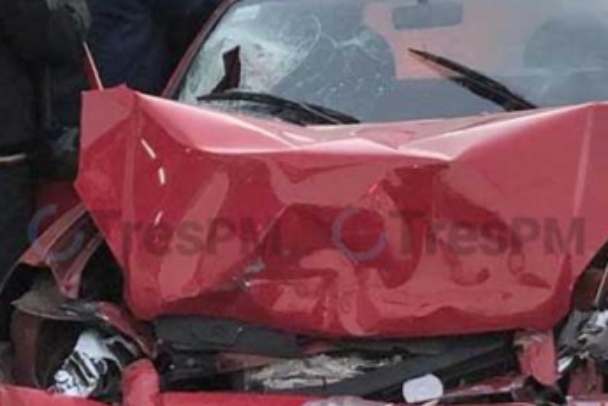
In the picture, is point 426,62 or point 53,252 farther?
point 426,62

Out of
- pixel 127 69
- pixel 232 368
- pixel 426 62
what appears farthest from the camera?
pixel 127 69

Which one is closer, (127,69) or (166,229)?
(166,229)

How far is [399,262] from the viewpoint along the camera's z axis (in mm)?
3819

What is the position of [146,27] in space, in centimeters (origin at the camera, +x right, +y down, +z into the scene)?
(-57, -63, 602)

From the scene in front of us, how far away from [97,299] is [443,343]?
0.87 m

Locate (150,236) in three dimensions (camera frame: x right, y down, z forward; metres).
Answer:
(-0.37, 0.08, 3.96)

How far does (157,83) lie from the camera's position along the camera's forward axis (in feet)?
20.0

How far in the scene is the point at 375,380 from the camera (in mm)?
3707

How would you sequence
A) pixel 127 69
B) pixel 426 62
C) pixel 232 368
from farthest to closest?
pixel 127 69
pixel 426 62
pixel 232 368

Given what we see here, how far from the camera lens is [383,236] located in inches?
152

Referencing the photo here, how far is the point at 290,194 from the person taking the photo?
3.91 metres

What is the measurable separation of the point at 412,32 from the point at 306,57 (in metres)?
0.33

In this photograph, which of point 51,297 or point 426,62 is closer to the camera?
point 51,297

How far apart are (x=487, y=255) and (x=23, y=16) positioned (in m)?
1.77

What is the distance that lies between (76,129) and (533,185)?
1.95 metres

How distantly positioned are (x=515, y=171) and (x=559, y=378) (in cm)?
53

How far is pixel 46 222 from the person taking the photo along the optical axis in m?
5.25

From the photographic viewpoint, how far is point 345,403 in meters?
3.60

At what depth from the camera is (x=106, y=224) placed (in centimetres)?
406

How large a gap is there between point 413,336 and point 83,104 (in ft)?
3.64

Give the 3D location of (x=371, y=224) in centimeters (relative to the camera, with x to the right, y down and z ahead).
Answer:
(16, 5, 387)

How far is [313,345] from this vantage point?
3798 millimetres
